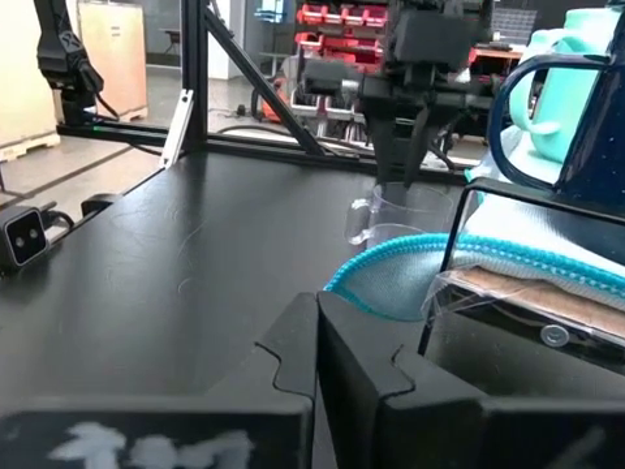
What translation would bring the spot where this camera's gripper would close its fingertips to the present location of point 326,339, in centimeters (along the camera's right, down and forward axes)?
(0.3, 0.2, -2.3)

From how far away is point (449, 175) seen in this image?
710 mm

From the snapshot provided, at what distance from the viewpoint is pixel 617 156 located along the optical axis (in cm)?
16.4

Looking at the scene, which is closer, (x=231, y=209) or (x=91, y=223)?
(x=91, y=223)

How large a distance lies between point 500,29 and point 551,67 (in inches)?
155.62

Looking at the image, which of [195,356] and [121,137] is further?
[121,137]

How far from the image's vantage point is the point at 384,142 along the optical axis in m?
0.376

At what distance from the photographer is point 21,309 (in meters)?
0.315

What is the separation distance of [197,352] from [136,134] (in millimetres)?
606

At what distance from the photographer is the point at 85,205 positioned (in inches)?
19.67

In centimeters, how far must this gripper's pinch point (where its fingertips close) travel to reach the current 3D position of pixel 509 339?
7.3

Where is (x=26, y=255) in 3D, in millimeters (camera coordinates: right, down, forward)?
(-266, 20, 365)

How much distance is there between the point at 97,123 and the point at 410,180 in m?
0.666

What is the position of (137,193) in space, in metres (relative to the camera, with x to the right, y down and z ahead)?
(-0.236, -0.055, 0.545)

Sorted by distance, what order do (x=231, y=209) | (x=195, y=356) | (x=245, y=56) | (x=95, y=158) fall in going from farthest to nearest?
(x=95, y=158)
(x=245, y=56)
(x=231, y=209)
(x=195, y=356)

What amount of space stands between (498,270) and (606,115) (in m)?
0.078

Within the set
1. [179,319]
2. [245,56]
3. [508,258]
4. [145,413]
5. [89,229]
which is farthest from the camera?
[245,56]

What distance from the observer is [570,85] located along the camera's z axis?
0.272 metres

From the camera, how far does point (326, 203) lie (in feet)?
1.917

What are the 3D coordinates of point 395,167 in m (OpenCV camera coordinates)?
(0.074, -0.061, 0.390)

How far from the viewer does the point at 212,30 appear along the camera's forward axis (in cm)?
66.6

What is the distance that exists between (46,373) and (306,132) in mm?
562

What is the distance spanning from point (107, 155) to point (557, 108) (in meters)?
3.378

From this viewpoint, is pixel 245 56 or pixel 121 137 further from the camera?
pixel 121 137

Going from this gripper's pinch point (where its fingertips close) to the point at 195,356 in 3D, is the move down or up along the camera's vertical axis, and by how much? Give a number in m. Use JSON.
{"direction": "down", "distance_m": 0.070}

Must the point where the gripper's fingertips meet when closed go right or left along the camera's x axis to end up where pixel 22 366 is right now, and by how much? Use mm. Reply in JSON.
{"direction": "left", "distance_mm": 197}

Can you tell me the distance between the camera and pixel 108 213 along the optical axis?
484 mm
